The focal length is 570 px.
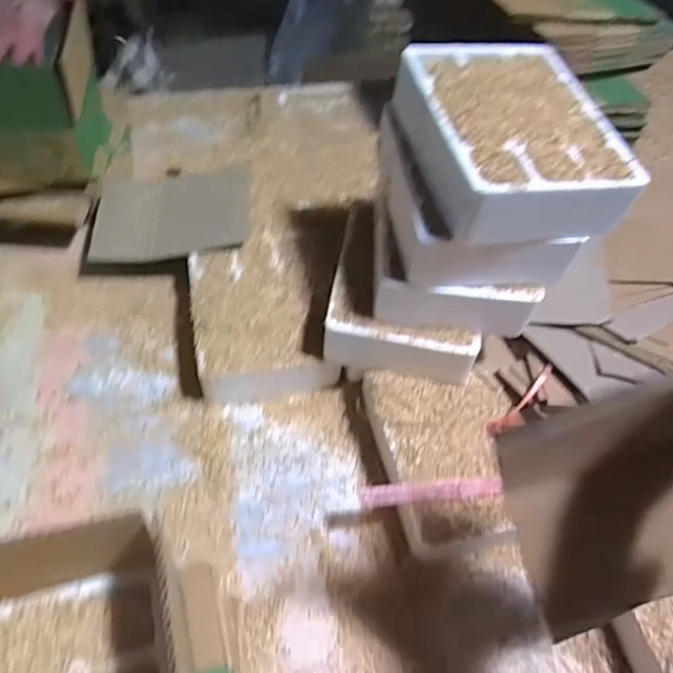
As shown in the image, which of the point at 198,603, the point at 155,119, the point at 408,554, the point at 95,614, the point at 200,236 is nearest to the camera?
the point at 95,614

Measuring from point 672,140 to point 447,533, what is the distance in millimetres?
946

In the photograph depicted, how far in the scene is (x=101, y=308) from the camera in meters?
0.85

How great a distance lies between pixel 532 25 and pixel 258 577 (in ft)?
2.75

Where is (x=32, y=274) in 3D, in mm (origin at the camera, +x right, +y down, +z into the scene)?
(-468, -96, 882)

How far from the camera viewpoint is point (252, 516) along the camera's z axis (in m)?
0.68

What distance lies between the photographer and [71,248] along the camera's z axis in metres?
0.92

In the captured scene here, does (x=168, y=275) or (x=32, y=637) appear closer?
(x=32, y=637)

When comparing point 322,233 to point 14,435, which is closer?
point 14,435

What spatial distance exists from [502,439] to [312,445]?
15.85 inches

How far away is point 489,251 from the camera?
1.946 ft

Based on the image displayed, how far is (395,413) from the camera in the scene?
0.69 meters

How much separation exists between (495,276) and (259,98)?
31.31 inches

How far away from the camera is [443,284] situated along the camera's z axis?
61.4 cm

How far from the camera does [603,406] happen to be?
0.35m

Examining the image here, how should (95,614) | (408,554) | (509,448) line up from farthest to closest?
(408,554)
(95,614)
(509,448)

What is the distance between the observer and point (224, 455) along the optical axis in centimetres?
71.8

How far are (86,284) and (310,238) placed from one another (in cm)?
35.1

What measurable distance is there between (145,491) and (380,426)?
0.29m

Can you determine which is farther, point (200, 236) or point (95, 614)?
point (200, 236)

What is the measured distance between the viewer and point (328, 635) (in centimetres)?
60.9

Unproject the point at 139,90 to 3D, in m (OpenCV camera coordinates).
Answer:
(-0.403, -0.504, 1.173)

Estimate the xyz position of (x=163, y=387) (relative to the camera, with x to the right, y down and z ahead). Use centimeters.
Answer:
(-23.3, 6.8, 77.1)
